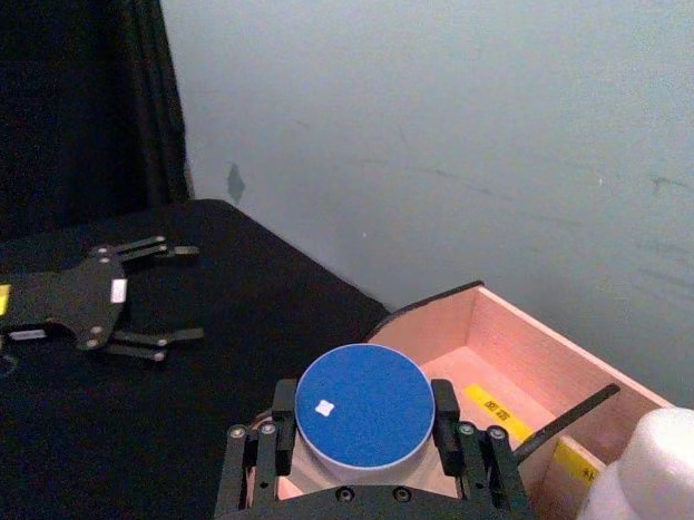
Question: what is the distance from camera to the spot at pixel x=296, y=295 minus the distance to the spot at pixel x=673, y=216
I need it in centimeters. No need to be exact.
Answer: 28 cm

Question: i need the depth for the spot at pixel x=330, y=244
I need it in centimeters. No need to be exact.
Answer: 59 cm

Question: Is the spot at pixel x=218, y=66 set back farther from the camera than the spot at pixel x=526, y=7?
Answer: yes

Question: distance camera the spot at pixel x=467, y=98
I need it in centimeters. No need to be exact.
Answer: 36 cm

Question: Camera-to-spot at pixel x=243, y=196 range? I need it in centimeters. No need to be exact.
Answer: 76 cm

